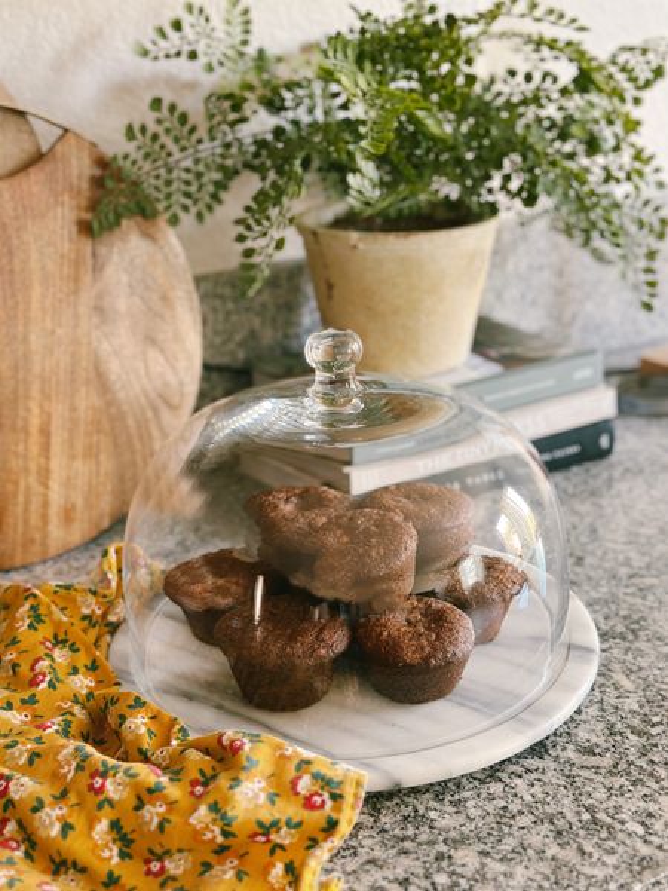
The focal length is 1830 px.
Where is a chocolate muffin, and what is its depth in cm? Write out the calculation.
Pixel: (282, 651)
Endpoints: (217, 643), (342, 652)
Size in the image = sqrt((342 - 217)^2 + (652 - 643)^2) = 125 px
Actual size: about 7.2 cm
Depth = focal length * actual size / size in the image = 1830 * 7.2 / 125 = 105.4 cm
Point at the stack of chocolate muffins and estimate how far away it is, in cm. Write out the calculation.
Pixel: (349, 593)
Endpoints: (183, 611), (524, 575)
Size in the image = sqrt((524 - 183)^2 + (611 - 575)^2) = 343 px
Actual size: about 20.2 cm
Depth = focal length * actual size / size in the image = 1830 * 20.2 / 343 = 107.8 cm
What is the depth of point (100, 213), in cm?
130.5
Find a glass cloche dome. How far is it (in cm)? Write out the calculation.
Pixel: (346, 566)
Endpoints: (128, 557), (564, 570)
Size in the image = sqrt((564 - 128)^2 + (570 - 557)^2) = 436 px
Actual size: about 26.4 cm
Depth = focal length * actual size / size in the image = 1830 * 26.4 / 436 = 110.8 cm
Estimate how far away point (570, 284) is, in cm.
173.2
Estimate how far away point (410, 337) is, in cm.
141.5
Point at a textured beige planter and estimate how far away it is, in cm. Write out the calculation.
Pixel: (401, 288)
Endpoints: (308, 256), (477, 317)
Size in the image = sqrt((477 - 308)^2 + (317 - 256)^2) = 180 px
Actual size: about 13.8 cm
Depth = focal length * actual size / size in the image = 1830 * 13.8 / 180 = 140.3 cm
